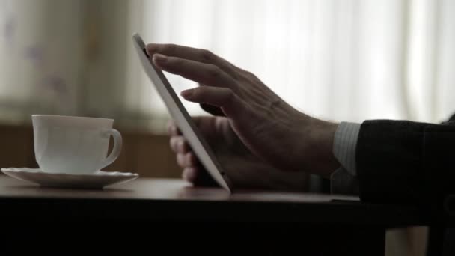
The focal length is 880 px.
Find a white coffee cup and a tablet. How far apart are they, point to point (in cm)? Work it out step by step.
White coffee cup: at (74, 144), depth ~ 92.4 cm
Tablet: at (182, 117), depth ~ 93.2 cm
Gap across the image ~ 11.6 cm
Depth gap = 93.2 - 92.4 = 0.8 cm
Straight-line distance = sqrt(gap across the image**2 + depth gap**2) = sqrt(11.6**2 + 0.8**2) = 11.6 cm
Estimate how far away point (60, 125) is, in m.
0.92
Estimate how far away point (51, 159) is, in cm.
92.9
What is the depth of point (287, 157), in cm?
98.3
